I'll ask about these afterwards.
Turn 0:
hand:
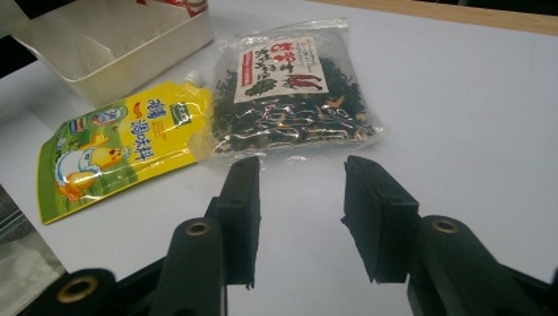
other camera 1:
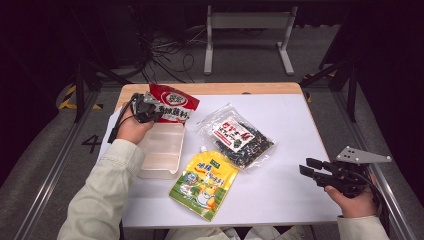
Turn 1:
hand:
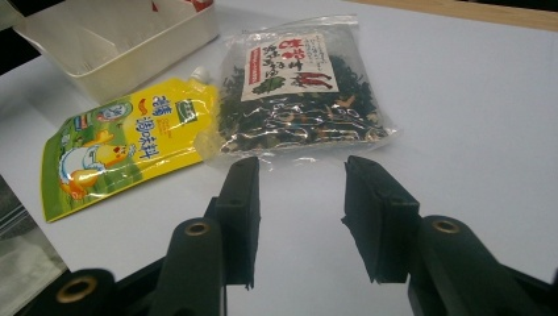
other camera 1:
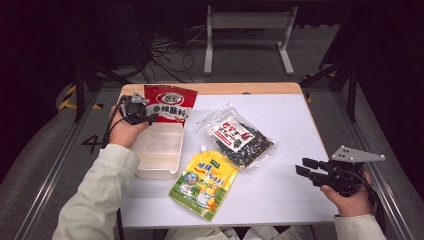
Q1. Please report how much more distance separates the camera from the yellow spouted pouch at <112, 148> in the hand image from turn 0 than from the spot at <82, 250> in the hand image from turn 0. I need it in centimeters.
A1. 5.0 cm

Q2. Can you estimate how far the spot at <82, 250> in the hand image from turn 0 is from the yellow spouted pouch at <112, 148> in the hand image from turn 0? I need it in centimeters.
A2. 10.5 cm

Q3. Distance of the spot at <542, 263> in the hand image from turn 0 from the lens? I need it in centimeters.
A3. 19.0 cm

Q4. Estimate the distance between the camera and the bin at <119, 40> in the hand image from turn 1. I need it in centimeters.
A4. 45.5 cm

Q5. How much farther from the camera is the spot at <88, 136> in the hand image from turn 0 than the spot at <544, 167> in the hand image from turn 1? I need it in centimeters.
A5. 8.6 cm

